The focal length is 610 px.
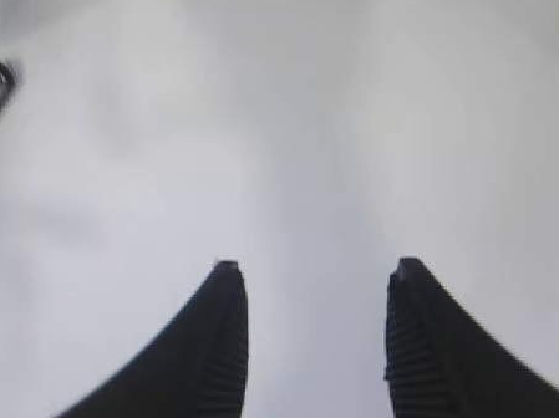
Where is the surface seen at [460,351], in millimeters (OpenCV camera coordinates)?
(25, 19, 84)

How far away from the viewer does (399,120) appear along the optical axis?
274 mm

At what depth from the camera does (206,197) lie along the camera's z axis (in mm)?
292

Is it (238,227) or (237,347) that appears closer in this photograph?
(237,347)

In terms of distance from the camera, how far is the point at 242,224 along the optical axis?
0.29 metres

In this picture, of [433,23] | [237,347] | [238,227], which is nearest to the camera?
[237,347]

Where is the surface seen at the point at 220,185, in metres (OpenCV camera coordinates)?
(-0.028, -0.011, 0.291)

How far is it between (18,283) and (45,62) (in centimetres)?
10.8

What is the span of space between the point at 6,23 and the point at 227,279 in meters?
0.24

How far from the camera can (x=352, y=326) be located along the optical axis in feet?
0.96

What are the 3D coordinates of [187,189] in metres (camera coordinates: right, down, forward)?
(-0.043, -0.009, 0.293)

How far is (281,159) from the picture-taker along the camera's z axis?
0.934 feet

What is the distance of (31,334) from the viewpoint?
31.6cm

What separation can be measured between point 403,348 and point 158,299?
0.22 m

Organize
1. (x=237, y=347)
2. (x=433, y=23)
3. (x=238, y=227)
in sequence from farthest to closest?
(x=238, y=227) > (x=433, y=23) > (x=237, y=347)

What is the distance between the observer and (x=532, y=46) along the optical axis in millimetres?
260

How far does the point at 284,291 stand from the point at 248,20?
12.8cm

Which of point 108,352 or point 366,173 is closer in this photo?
point 366,173

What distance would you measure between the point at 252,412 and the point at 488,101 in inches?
7.26

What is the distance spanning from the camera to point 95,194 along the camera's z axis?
0.984ft

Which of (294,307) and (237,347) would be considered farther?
(294,307)

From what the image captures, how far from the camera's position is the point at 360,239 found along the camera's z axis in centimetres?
28.5

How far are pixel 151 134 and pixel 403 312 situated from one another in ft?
0.69
